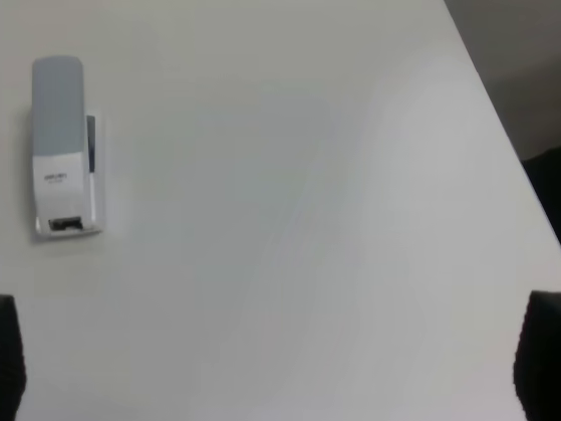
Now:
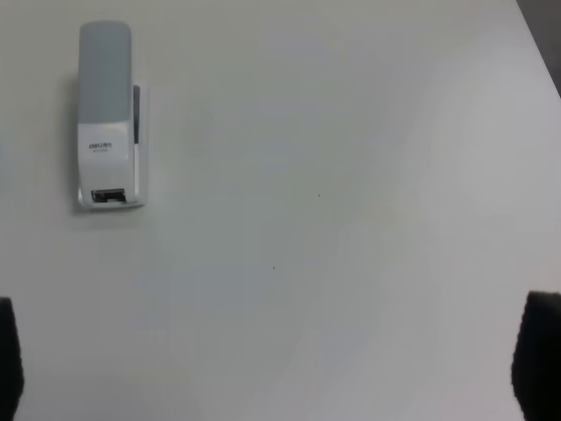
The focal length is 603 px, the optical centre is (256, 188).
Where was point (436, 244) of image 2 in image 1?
[379, 252]
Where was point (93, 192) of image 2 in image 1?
[51, 221]
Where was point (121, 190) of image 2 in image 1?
[78, 218]
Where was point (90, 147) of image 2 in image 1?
[46, 178]
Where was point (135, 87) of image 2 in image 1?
[89, 118]
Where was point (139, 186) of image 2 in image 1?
[96, 213]
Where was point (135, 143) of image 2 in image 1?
[91, 172]
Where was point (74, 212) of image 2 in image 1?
[34, 241]
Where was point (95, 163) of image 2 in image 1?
[51, 193]
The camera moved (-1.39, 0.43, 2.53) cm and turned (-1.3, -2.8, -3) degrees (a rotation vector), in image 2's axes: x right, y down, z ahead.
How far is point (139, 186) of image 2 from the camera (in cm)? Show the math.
In image 1: (96, 213)
Lens distortion: small
With the camera's turn undone = (96, 213) rotated by (1.3, 2.8, 3) degrees = (127, 192)
Disparity in x = 127 - 139 = -12 px
Pixels from centre = 127 - 256 = -129 px
Depth = (focal length × move right - pixels from centre × move ahead) / disparity = (603 × (-1.39) - (-129) × 2.53) / (-12) = (-838.17 - (-326.37)) / (-12) = -511.8 / (-12) = 42.6 cm
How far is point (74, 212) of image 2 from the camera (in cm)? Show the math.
In image 1: (34, 241)
Lens distortion: small
With the camera's turn undone = (34, 241) rotated by (1.3, 2.8, 3) degrees = (65, 216)
Disparity in x = 65 - 74 = -9 px, too small to triangulate
Depth by eye ≈ 45.2 cm
